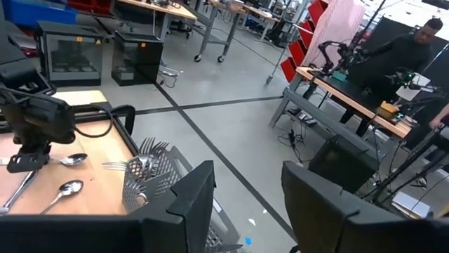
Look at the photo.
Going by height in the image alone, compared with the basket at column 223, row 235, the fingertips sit higher.
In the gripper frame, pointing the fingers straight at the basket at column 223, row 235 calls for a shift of 0.016 metres left and 0.276 metres down.
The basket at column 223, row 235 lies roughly 0.355 metres from the fingertips.
